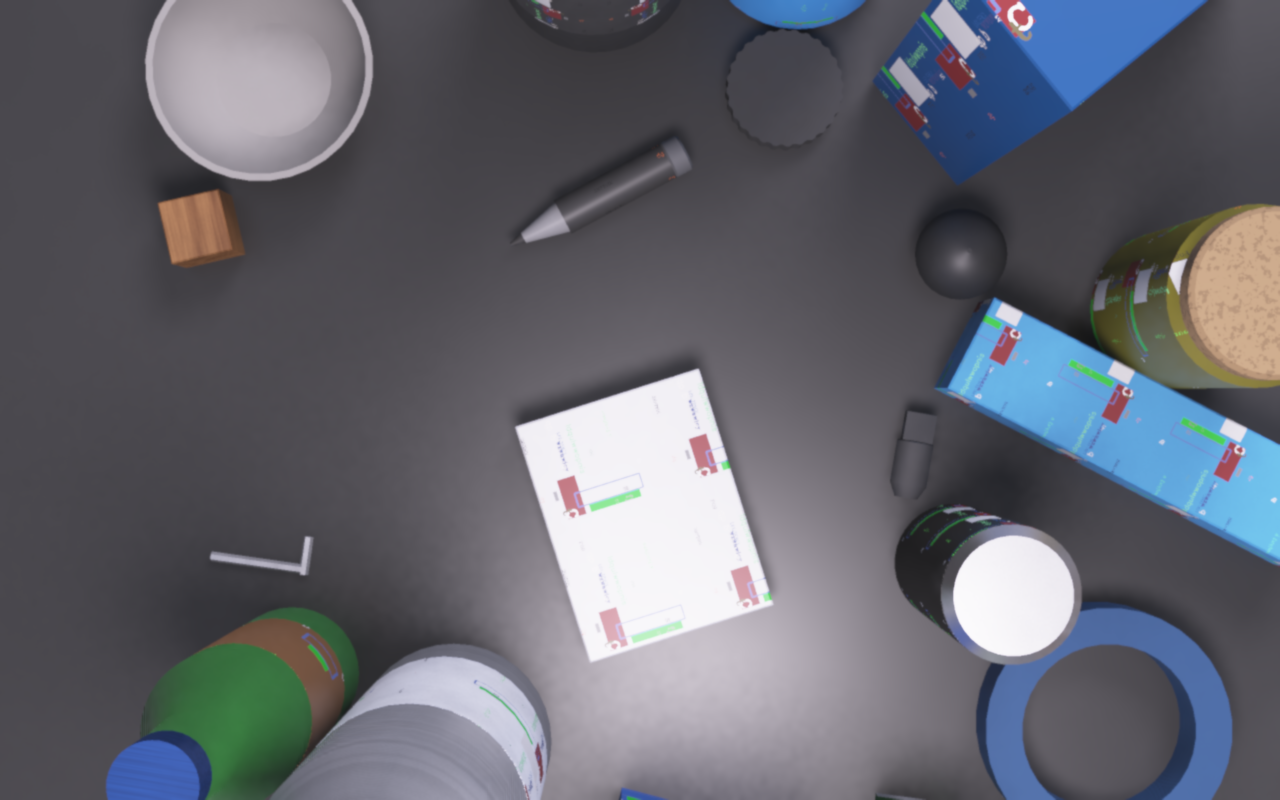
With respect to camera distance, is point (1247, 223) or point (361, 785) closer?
point (361, 785)

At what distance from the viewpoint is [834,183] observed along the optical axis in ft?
2.649

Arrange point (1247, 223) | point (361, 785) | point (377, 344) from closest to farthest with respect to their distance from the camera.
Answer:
point (361, 785)
point (1247, 223)
point (377, 344)

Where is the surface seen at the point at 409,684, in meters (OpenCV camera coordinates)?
(-0.090, 0.110, 0.698)

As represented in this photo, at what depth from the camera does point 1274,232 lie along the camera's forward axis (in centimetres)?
66.6

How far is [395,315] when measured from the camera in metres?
0.808

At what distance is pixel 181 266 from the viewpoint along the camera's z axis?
79.8 centimetres

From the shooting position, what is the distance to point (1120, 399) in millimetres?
769

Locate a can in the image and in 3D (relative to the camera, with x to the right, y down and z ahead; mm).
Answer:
[989, 582], at (131, 68, 674)

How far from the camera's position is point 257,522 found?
2.651ft

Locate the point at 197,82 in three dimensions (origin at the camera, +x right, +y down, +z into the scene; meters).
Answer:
(-0.196, -0.141, 0.797)

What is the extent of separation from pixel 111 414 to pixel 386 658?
0.542 feet

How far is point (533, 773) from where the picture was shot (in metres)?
0.693

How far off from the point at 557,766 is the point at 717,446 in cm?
16.3

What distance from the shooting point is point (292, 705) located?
668 millimetres

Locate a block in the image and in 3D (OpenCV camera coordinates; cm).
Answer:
(201, 228), at (-19.0, -7.4, 78.0)

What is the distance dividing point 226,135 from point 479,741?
0.316m

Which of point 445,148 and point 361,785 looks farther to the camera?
point 445,148

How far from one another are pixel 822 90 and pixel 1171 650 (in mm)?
289
